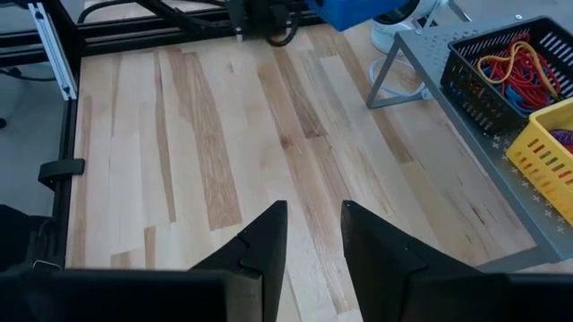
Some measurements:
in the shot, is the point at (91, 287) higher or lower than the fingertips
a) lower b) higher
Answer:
a
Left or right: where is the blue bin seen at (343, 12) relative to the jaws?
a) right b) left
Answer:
a
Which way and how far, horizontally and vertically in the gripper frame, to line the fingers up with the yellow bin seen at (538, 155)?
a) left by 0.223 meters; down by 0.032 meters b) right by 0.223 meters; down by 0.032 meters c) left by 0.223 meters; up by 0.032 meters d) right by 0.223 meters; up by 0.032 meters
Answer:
b
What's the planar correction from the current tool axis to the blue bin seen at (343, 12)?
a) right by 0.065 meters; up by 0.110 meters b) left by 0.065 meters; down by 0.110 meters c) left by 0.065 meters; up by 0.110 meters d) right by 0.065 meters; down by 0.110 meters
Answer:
a
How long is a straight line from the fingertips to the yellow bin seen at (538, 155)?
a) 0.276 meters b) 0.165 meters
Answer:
a
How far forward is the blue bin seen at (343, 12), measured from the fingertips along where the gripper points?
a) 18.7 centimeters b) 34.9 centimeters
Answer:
b
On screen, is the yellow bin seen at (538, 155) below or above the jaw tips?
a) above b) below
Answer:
a
